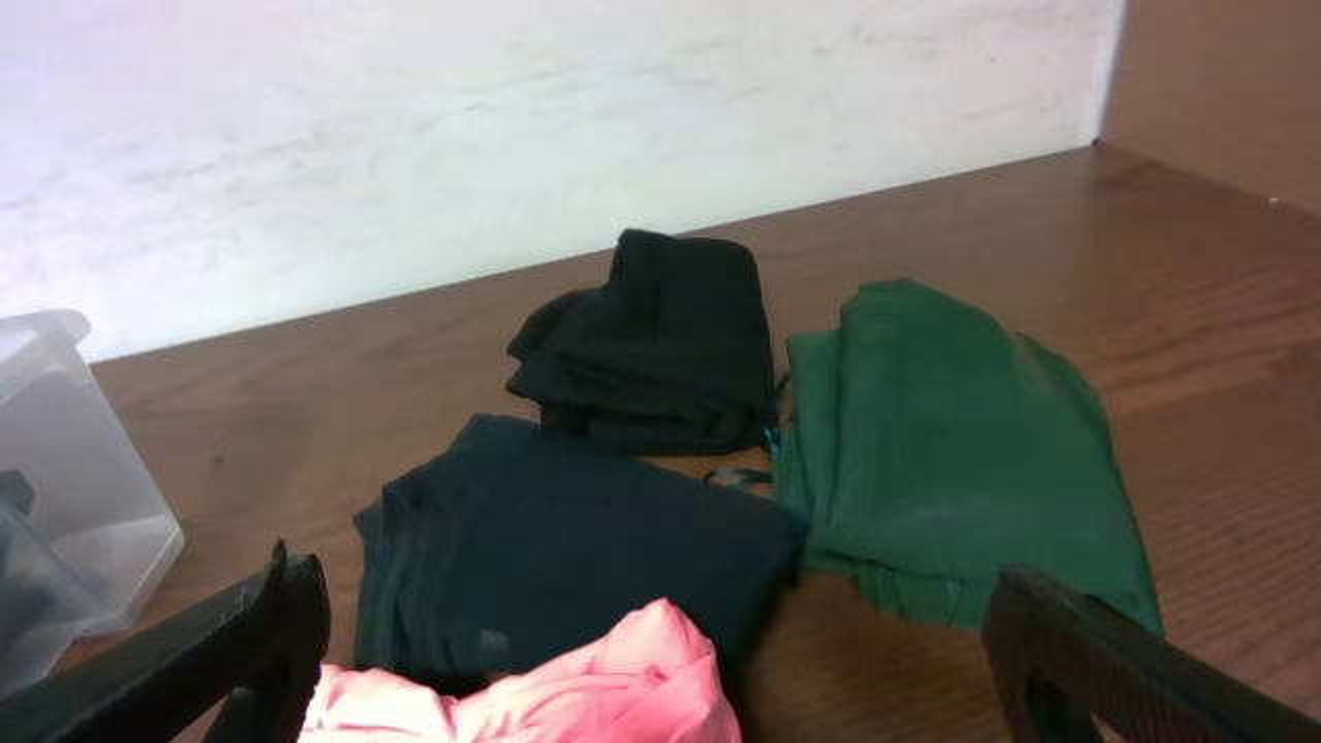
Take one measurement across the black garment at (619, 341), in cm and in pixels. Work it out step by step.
Real size ≈ 16.0 cm
Endpoints: (512, 341), (768, 341)
Size in the image = 768 - 512 = 256 px
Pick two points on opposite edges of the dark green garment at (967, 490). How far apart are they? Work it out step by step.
Real size ≈ 13.8 cm
Endpoints: (965, 626), (972, 308)
Size in the image = sqrt((972 - 965)^2 + (626 - 308)^2) = 318 px
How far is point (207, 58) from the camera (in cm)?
50.1
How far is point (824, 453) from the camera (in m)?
0.287
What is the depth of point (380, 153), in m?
0.555
